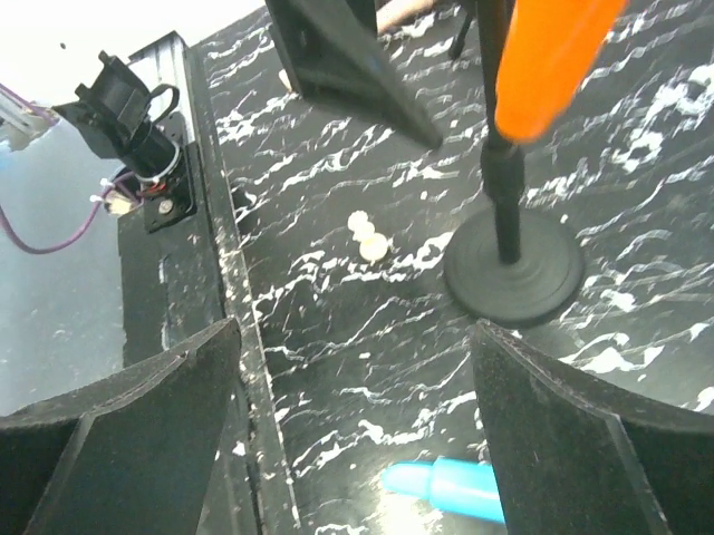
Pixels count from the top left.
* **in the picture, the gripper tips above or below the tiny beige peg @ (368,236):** below
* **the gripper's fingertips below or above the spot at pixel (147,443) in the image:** above
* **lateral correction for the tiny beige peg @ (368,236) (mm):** right: 11
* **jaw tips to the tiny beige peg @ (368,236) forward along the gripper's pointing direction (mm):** 188
